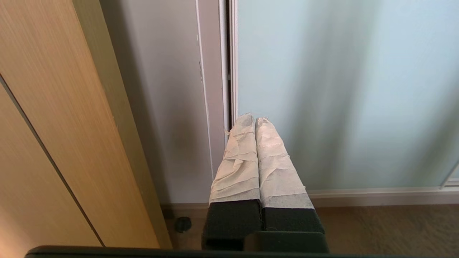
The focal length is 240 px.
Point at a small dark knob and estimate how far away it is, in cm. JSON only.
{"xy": [182, 224], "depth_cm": 85.0}
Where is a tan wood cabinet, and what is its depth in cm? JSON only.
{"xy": [53, 136], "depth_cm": 32.2}
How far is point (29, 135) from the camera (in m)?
0.32
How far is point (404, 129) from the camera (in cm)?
72.8
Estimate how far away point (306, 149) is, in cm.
76.3
